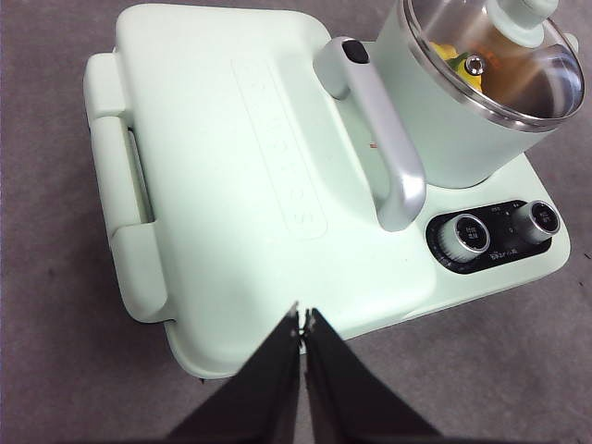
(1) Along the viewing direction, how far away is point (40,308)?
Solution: 10.7 in.
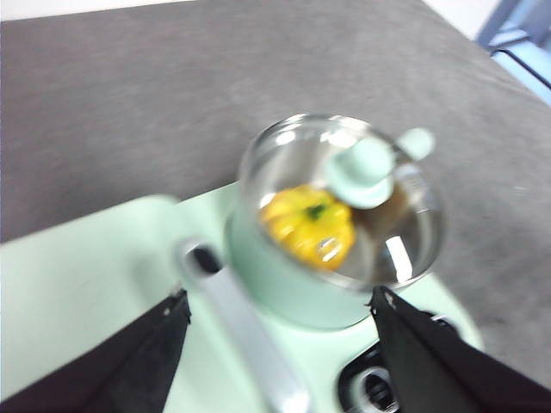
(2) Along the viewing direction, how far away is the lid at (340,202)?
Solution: 11.3 in.
